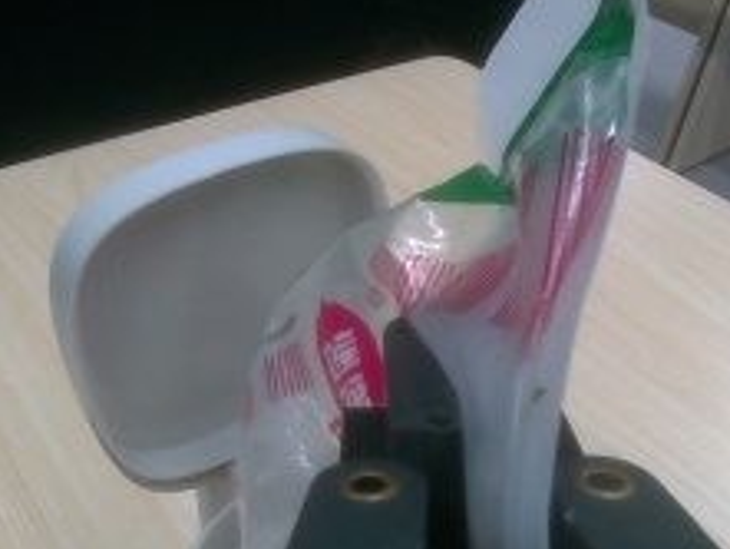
Looking at this photo, what's the depth of the surface at 692,176?
Answer:
I'd estimate 183.3 cm.
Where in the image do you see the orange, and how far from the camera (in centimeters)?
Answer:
I'd need a view that shows the orange, and this one doesn't.
